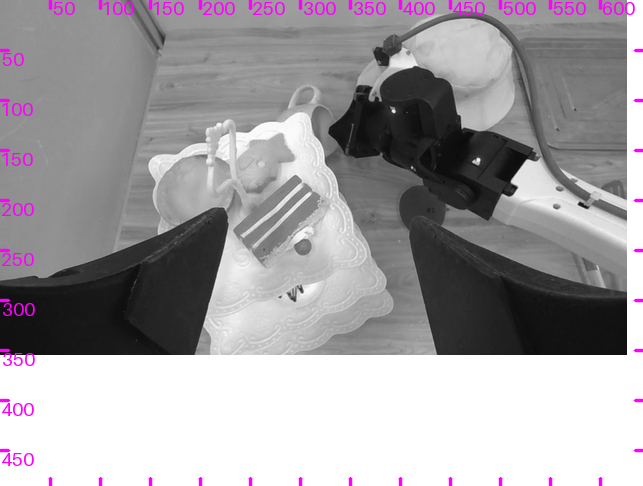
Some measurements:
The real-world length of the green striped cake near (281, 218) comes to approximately 6.7 centimetres.
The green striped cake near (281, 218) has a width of 3.4 centimetres.
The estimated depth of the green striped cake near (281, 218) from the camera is 24.3 centimetres.
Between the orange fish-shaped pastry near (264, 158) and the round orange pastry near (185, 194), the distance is 6.9 centimetres.
